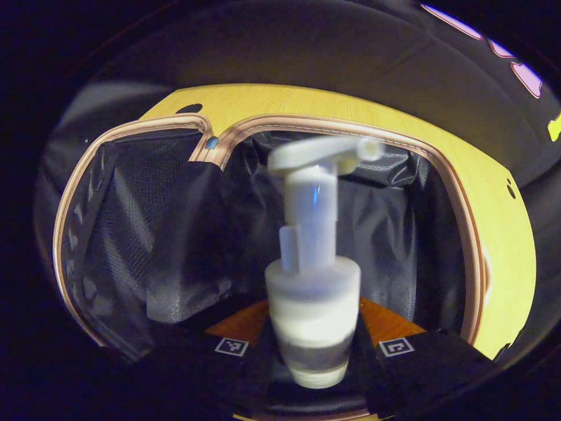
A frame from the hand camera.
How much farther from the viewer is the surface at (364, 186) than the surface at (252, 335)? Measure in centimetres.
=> 10.9cm
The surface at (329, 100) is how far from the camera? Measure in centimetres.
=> 29.0cm
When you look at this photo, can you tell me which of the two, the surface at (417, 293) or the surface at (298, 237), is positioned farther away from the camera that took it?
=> The surface at (417, 293)
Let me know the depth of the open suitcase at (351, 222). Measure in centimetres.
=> 17.1cm
